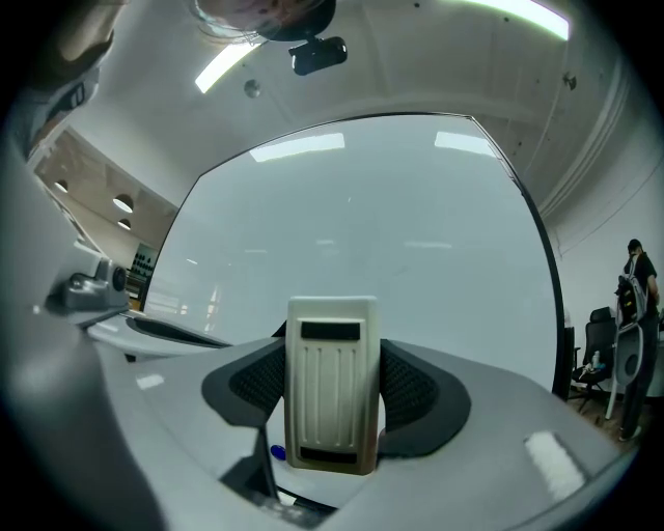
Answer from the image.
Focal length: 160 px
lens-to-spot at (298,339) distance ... 7.9 cm.
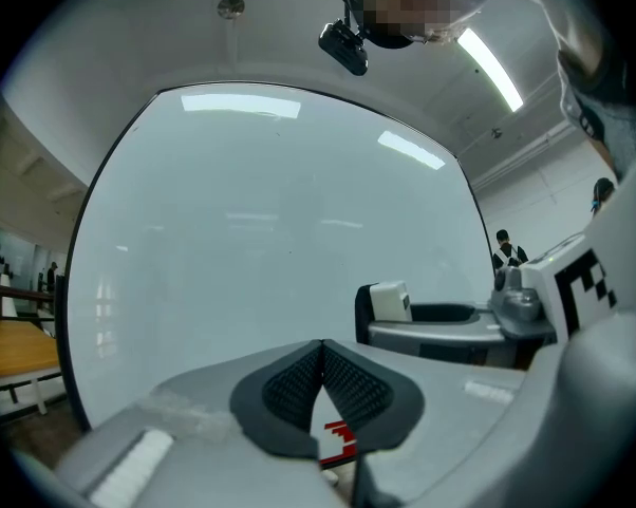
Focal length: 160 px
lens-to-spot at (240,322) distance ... 18.6 cm.
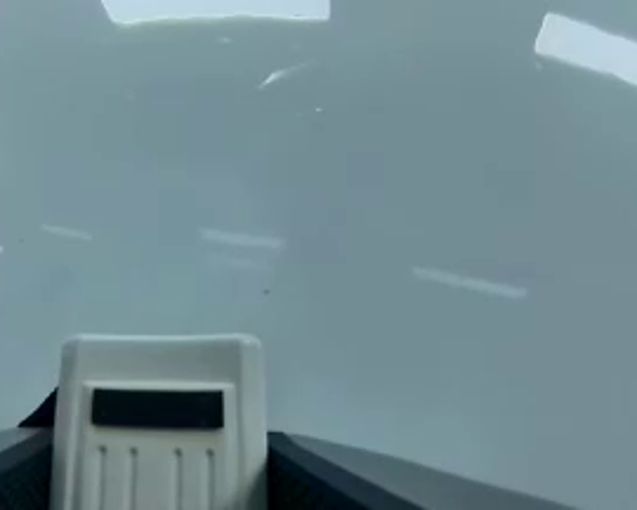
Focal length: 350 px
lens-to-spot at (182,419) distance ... 8.3 cm.
